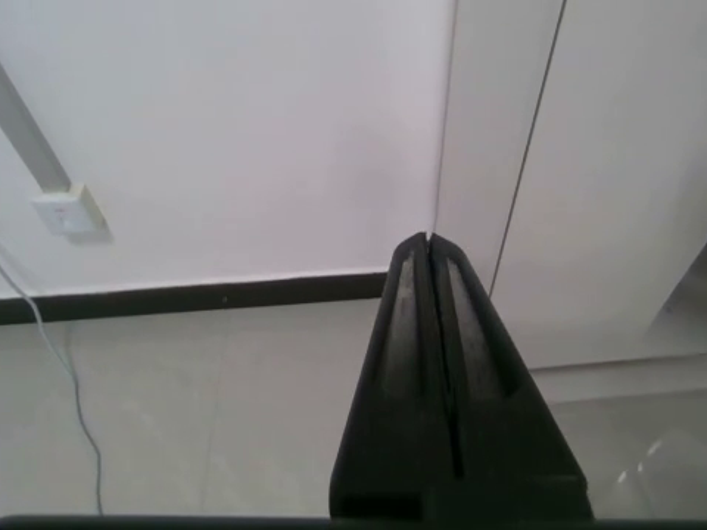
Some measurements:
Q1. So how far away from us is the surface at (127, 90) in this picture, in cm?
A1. 54.6 cm

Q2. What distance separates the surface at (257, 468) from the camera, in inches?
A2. 25.4 in

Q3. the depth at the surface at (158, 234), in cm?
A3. 68.8 cm

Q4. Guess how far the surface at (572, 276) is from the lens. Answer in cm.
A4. 46.6 cm

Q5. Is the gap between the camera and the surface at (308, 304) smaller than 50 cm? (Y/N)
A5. N

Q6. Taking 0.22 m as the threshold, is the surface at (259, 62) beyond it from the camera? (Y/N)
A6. Y

